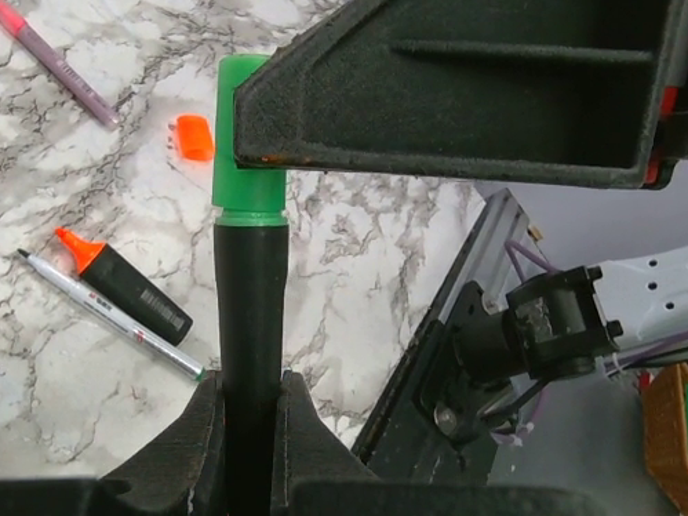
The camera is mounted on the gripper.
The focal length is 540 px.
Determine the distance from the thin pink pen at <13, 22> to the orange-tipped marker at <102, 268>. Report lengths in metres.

0.176

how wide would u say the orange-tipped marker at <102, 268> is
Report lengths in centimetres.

2.4

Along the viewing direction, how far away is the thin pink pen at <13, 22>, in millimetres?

345

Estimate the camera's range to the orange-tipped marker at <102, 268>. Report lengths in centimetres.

31.9

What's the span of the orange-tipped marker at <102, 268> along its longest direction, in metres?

0.098

